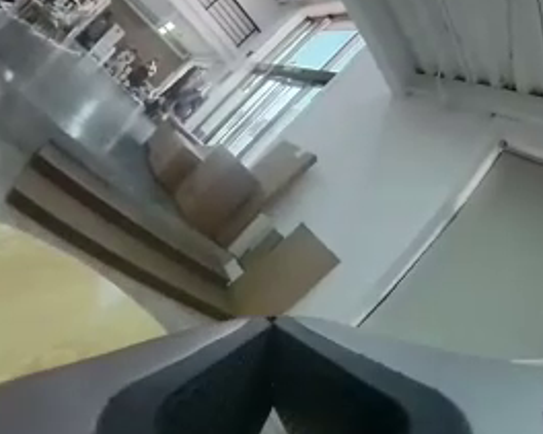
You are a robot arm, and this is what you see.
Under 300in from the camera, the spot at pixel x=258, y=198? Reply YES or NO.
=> YES
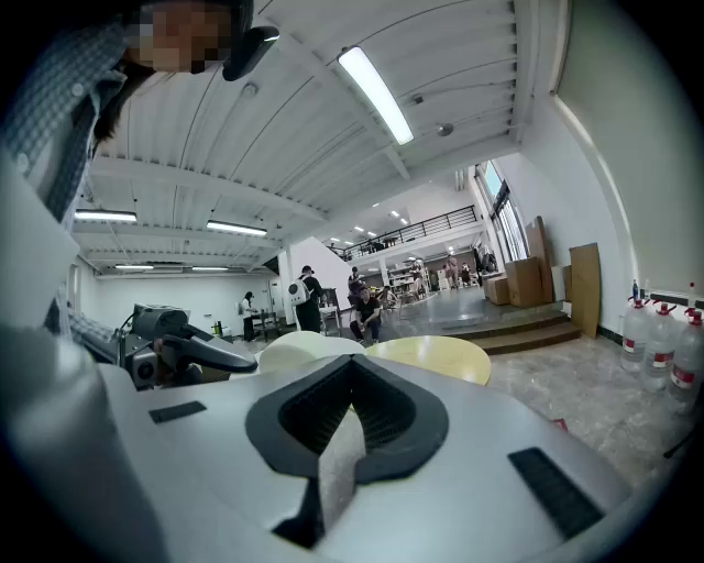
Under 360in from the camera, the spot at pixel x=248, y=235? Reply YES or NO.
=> YES
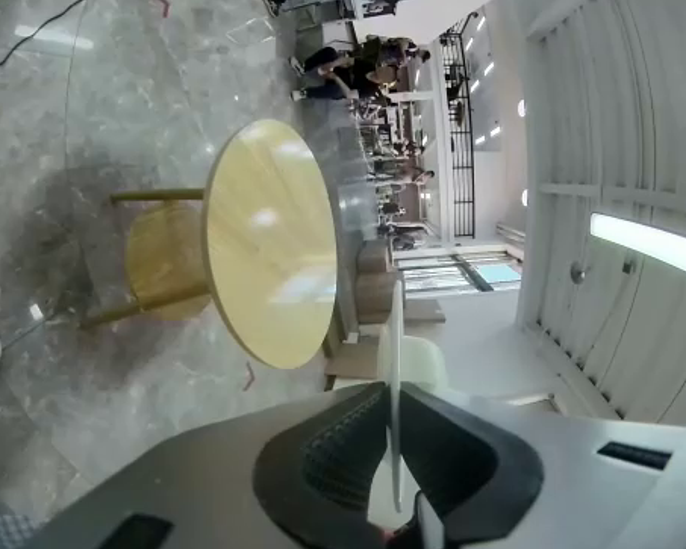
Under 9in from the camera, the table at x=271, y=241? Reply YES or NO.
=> NO
